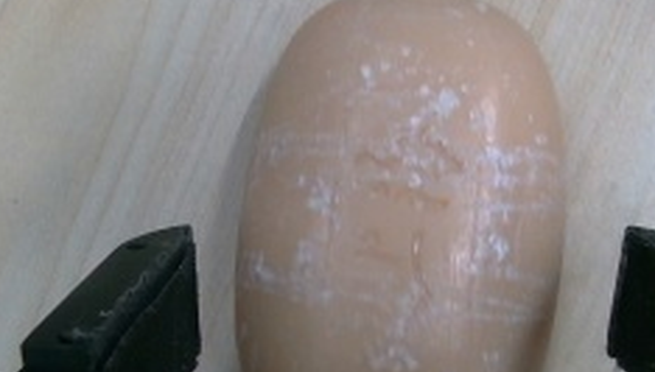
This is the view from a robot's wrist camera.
> Can you tell me whether pixel column 482, row 292 or pixel column 163, row 152 is closer to the camera?
pixel column 482, row 292
> Say how far pixel column 482, row 292 is from the soap bar at column 401, row 233. (Unit: centimeters)
1.6 cm
> checking depth order, pixel column 572, row 99 or pixel column 536, row 300 nearer the camera?
pixel column 536, row 300
> Report the point-to-point distance between pixel column 580, row 51 and pixel column 572, row 99. (Unit: centimeters)
1.1 cm
